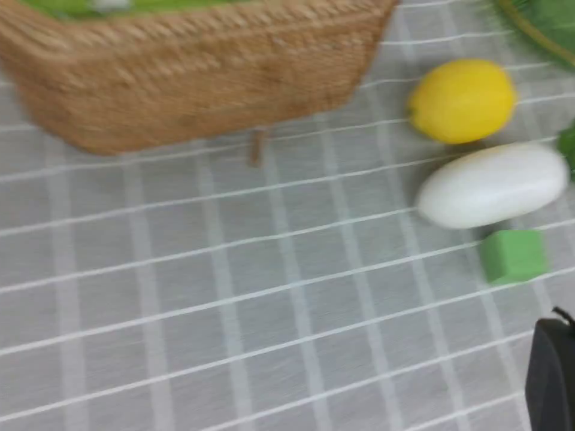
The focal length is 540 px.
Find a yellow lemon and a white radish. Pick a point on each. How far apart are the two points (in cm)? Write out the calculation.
Yellow lemon: pixel (463, 97), depth ≈ 41.7 cm
White radish: pixel (505, 180), depth ≈ 40.7 cm
Difference across the image ≈ 7.1 cm
Depth difference = 41.7 - 40.7 = 1.0 cm
Straight-line distance = √(difference across the image² + depth difference²) = √(7.1² + 1.0²) = 7.2 cm
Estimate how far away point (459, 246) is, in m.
0.44
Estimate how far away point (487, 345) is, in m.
0.41
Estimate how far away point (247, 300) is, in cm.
38.7
